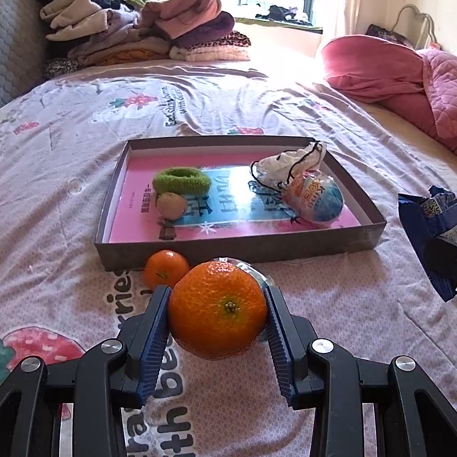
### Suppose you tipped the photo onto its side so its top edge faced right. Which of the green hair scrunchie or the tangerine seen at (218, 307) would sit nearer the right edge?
The green hair scrunchie.

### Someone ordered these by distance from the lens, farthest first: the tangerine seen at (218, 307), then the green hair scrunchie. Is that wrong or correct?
Wrong.

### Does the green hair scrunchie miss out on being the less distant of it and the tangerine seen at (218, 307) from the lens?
Yes.

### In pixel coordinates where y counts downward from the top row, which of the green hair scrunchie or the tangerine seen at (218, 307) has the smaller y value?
The green hair scrunchie.

